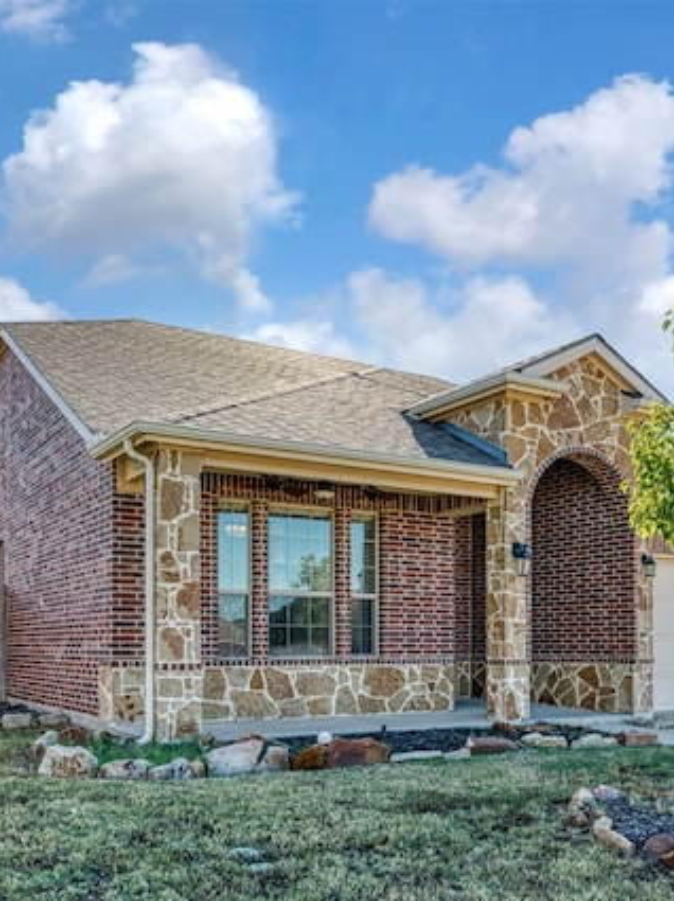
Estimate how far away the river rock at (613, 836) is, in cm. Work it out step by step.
Endpoints: (594, 819), (629, 856)
True size ~ 29.9 cm
Apparent size = sqrt((629 - 594)**2 + (856 - 819)**2) = 51 px
Focal length ~ 1010 px
Distance = focal length * true size / apparent size = 1010 * 29.9 / 51 = 592.1 cm
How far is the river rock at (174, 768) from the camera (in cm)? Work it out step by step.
Endpoints: (149, 771), (194, 769)
True size ~ 34.3 cm
Apparent size = sqrt((194 - 149)**2 + (771 - 769)**2) = 45 px
Distance = focal length * true size / apparent size = 1010 * 34.3 / 45 = 769.8 cm
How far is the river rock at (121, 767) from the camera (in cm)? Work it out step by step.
Endpoints: (100, 768), (149, 768)
True size ~ 38.1 cm
Apparent size = 149 - 100 = 49 px
Distance = focal length * true size / apparent size = 1010 * 38.1 / 49 = 785.3 cm
